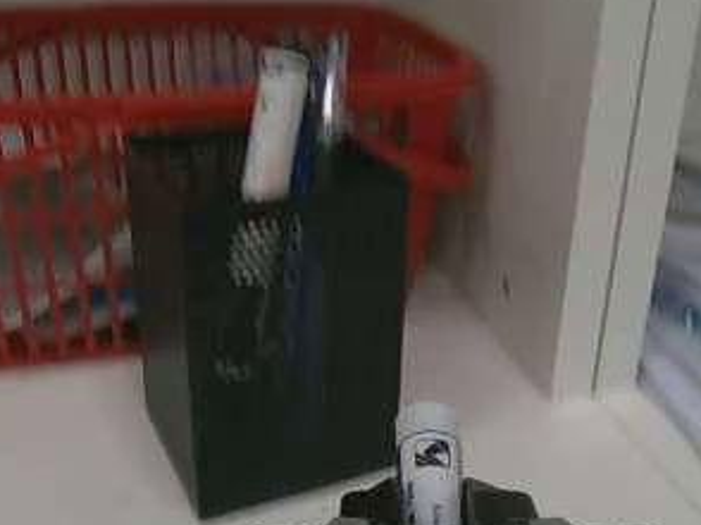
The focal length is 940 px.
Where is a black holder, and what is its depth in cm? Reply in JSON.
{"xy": [268, 299], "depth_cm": 27.6}
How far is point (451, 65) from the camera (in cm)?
40.6
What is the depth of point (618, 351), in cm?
36.9
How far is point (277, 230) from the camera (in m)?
0.268
